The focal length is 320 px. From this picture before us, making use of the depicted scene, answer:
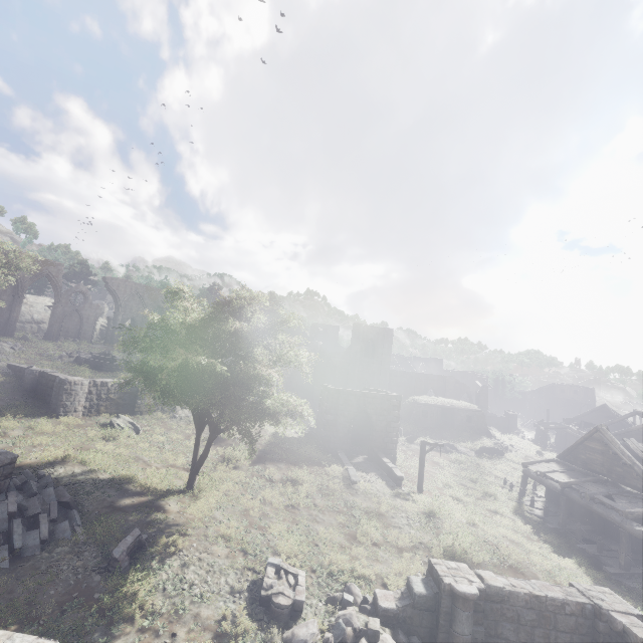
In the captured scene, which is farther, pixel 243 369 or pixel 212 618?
pixel 243 369

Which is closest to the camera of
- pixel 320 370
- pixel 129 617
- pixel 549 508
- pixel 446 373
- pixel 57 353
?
pixel 129 617

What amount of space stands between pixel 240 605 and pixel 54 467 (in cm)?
1090

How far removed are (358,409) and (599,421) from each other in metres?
38.1

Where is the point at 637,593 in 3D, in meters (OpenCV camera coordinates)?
(14.13, 12.15, 14.38)

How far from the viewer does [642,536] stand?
48.8 feet

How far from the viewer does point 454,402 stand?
40.1m

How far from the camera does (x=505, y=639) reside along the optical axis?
9.69m

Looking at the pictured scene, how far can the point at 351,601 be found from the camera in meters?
10.2

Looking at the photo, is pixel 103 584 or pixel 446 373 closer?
pixel 103 584

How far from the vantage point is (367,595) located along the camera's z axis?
1073cm

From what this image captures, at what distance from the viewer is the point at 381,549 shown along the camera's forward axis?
13859 mm

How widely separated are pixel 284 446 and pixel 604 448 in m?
20.5

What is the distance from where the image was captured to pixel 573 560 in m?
16.1

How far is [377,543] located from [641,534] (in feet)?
40.7

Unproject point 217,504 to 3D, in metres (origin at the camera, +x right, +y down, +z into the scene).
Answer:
(-4.75, 8.37, 14.68)

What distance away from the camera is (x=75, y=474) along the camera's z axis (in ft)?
45.9

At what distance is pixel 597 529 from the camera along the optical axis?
1945 centimetres

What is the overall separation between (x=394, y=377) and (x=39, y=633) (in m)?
43.1

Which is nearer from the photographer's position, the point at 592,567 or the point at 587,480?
the point at 592,567

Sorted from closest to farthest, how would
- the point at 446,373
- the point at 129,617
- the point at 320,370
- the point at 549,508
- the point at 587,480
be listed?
1. the point at 129,617
2. the point at 587,480
3. the point at 549,508
4. the point at 320,370
5. the point at 446,373

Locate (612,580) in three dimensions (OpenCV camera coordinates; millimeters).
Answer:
(13584, 12083, 15016)

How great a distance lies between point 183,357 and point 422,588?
36.5 ft
